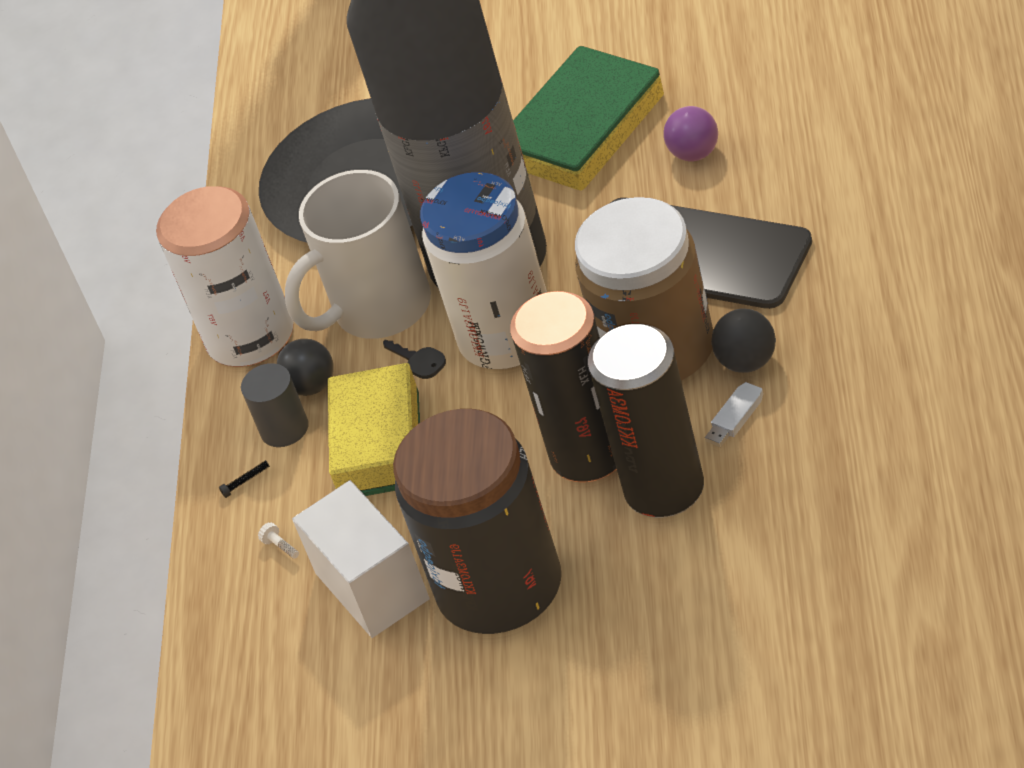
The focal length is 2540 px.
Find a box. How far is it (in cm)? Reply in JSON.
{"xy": [361, 558], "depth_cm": 158.2}
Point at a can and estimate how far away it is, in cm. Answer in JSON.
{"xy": [225, 275], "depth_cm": 173.0}
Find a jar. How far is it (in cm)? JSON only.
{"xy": [481, 263], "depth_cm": 166.4}
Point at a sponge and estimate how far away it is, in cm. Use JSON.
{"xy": [585, 115], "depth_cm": 186.4}
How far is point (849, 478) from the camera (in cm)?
162.1
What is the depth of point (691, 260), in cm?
164.9
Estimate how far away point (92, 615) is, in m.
2.497
